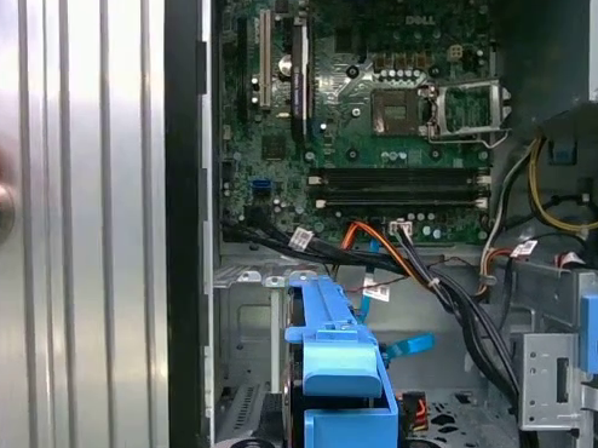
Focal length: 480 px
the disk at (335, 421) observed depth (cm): 10.9
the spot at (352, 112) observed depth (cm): 43.5
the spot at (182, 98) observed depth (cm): 28.3
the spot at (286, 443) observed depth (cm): 12.4
